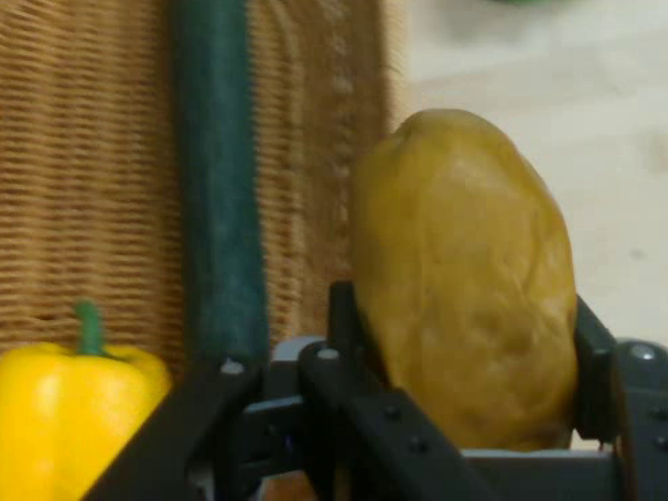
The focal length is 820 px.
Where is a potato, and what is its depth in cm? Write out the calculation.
Pixel: (464, 270)
Endpoints: (353, 280), (574, 280)
Size in pixels = 574 − 353 = 221 px
Physical size ≈ 4.1 cm
Distance from the camera = focal length × physical size ÷ size in pixels = 820 × 4.1 ÷ 221 = 15.2 cm
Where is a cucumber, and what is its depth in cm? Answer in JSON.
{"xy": [212, 124], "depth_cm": 34.8}
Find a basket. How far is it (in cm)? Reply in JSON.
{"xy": [31, 124], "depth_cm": 39.8}
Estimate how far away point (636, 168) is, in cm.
37.9
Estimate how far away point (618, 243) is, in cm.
37.0
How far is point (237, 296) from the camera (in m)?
0.331
